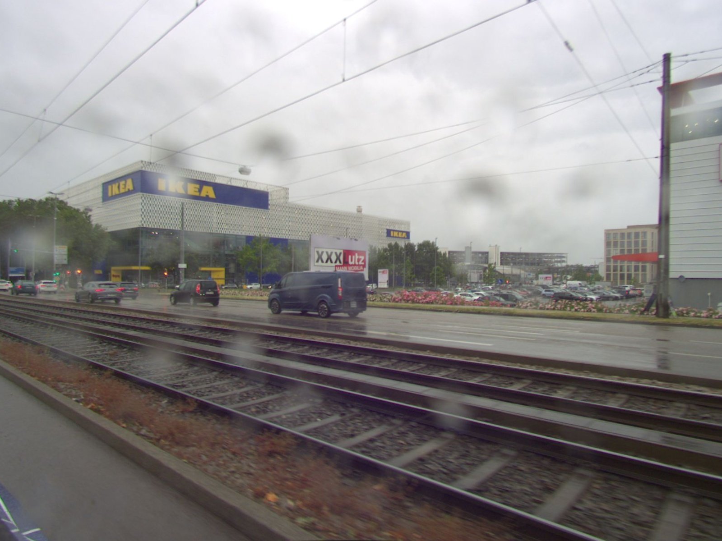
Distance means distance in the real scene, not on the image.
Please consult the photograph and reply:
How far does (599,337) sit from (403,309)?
1571 cm

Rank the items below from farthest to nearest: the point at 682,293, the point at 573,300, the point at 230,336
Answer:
the point at 682,293, the point at 573,300, the point at 230,336

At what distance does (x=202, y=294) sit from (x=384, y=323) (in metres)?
13.8

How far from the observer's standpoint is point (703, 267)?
186 ft

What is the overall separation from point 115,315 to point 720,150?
66.8 m

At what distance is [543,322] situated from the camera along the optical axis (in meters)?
19.1

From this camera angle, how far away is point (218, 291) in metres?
26.7

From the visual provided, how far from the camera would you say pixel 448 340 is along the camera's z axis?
1199 cm

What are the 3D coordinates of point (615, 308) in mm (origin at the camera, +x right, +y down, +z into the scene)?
(13927, 2015, 24977)

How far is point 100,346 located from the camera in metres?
11.0

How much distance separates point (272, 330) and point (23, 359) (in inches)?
271

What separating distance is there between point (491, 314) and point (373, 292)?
333 inches

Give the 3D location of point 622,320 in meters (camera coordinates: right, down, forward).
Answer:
(11.45, 2.14, 20.04)

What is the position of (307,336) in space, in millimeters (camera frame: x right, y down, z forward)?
(-1476, 1756, 12284)

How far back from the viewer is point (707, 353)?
396 inches

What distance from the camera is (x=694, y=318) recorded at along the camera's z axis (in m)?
19.7

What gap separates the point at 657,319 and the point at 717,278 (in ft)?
156

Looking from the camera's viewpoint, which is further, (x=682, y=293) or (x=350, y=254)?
(x=682, y=293)

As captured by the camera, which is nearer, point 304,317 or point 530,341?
point 530,341

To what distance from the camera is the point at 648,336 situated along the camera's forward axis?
532 inches

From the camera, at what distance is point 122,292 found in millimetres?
28480

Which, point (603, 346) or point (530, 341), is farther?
point (530, 341)

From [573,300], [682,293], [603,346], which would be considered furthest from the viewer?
[682,293]
